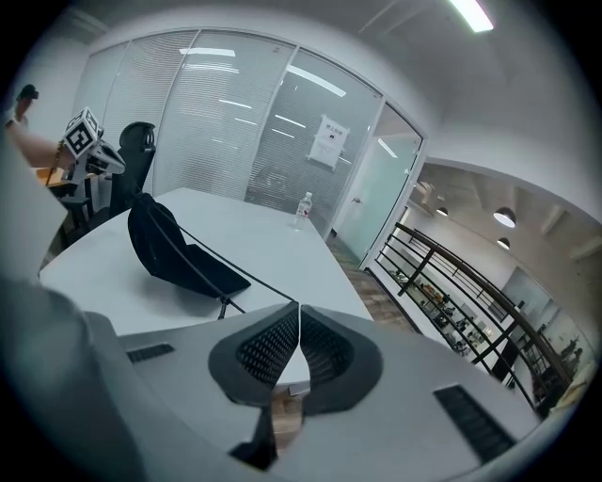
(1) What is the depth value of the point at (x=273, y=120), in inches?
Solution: 43.0 in.
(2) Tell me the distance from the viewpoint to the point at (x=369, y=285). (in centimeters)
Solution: 189.7 cm.
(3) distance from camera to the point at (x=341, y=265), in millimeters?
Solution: 2153 mm.
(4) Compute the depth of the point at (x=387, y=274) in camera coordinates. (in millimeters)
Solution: 2227 mm.
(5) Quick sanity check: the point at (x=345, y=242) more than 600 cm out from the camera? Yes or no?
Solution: No.
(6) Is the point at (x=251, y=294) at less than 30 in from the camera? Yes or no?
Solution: Yes.
